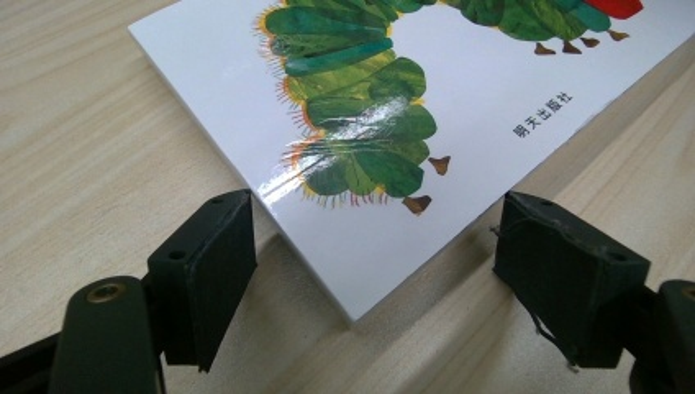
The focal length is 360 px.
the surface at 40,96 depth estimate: 13.4cm
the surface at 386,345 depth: 9.6cm
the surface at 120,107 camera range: 13.2cm
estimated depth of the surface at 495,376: 9.2cm
